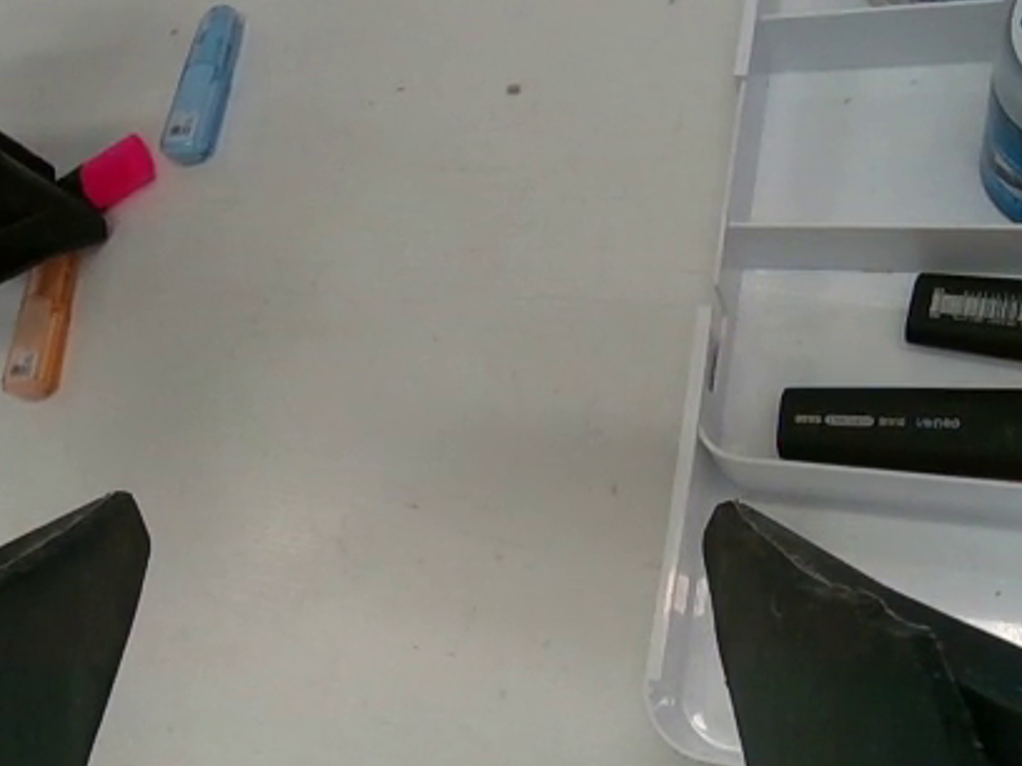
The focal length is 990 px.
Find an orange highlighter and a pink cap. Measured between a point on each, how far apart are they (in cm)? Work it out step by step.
Orange highlighter: pixel (31, 374), depth: about 45.8 cm
Pink cap: pixel (116, 173), depth: about 47.6 cm
Offset across the image: about 10.4 cm
Depth offset = 47.6 - 45.8 = 1.8 cm
Straight-line distance = sqrt(offset across the image^2 + depth offset^2) = sqrt(10.4^2 + 1.8^2) = 10.6 cm
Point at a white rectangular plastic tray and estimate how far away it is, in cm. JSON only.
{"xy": [855, 196], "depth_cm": 34.0}
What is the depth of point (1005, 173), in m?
0.297
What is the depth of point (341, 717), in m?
0.359
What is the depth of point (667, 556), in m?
0.288
